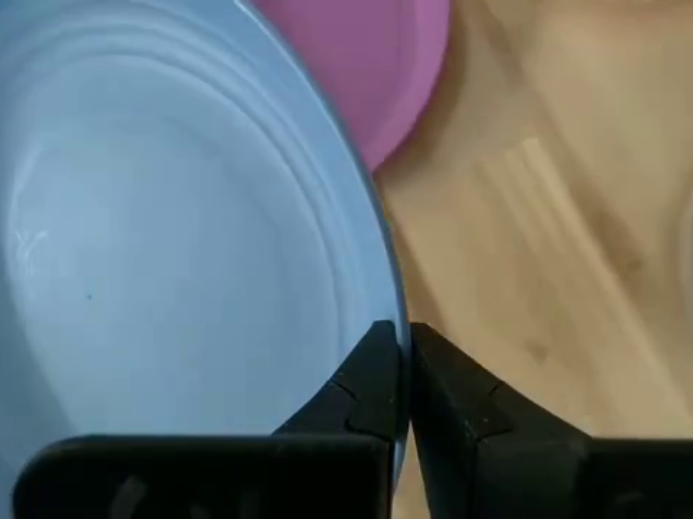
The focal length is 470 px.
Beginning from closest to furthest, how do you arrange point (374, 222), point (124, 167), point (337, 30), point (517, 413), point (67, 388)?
point (517, 413) → point (374, 222) → point (124, 167) → point (67, 388) → point (337, 30)

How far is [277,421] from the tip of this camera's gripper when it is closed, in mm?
52

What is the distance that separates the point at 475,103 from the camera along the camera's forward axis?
256 mm

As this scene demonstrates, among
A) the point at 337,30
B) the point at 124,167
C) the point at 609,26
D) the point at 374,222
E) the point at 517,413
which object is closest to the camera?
the point at 517,413

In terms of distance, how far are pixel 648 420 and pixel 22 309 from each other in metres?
0.276

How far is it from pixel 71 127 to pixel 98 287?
5.1 cm

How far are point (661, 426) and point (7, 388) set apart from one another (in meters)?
0.283

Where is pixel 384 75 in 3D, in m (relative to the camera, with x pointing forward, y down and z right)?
(0.273, -0.108, 0.023)

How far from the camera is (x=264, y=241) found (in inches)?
5.06

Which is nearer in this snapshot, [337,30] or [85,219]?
[85,219]

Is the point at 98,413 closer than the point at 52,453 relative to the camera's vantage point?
No

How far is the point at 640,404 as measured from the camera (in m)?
0.224

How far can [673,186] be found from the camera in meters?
0.217

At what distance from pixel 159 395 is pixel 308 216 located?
0.267ft

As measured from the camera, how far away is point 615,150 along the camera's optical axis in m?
0.228

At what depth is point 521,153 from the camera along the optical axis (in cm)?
24.6

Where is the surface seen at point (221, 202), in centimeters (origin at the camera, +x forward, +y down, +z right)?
(13.2, -1.6, -3.5)

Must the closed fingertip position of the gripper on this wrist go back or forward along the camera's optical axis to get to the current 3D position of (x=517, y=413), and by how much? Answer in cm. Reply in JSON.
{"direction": "back", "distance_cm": 4.5}

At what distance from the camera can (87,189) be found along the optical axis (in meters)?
0.152

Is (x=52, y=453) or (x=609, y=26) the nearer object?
(x=52, y=453)

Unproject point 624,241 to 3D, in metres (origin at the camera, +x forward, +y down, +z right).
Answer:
(0.226, -0.009, 0.138)

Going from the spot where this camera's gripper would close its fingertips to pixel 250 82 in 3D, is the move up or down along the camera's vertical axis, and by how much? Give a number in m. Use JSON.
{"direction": "up", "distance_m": 0.064}

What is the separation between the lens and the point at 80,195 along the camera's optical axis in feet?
0.505

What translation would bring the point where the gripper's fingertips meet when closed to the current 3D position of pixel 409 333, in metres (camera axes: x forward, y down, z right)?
(-0.012, -0.005, -0.001)

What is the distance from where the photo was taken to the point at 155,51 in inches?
5.00

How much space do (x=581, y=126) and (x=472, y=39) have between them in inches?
3.02

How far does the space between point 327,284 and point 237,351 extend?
0.123 ft
